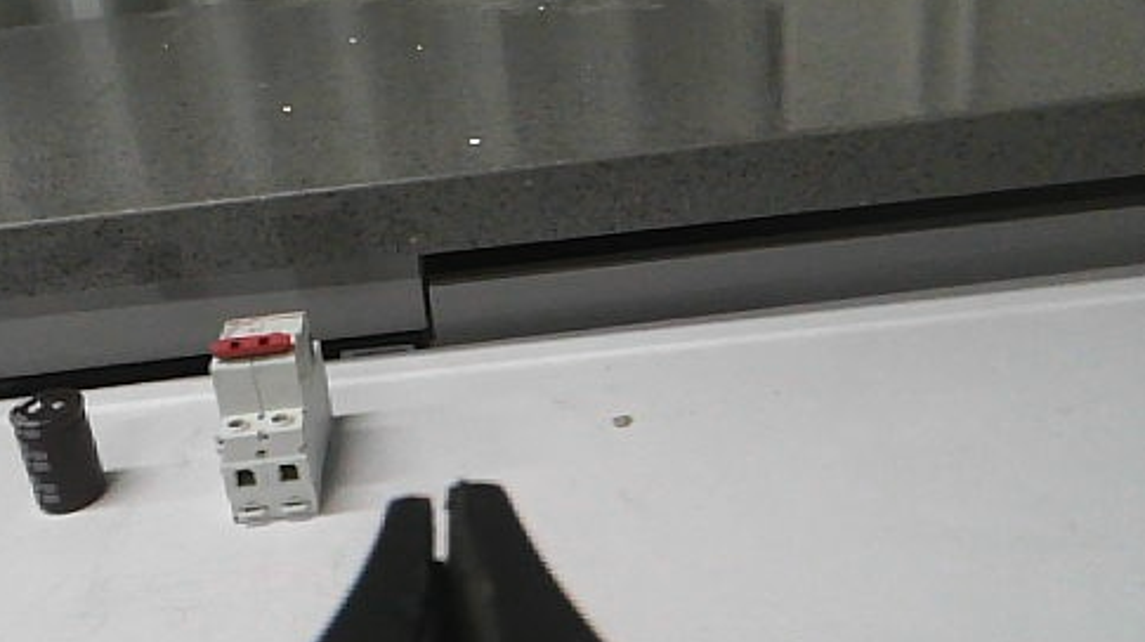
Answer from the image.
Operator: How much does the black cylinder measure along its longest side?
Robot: I'd guess 2.1 inches.
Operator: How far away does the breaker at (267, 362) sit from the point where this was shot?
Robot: 18.3 inches, roughly.
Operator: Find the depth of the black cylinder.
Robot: Somewhere near 19.2 inches.
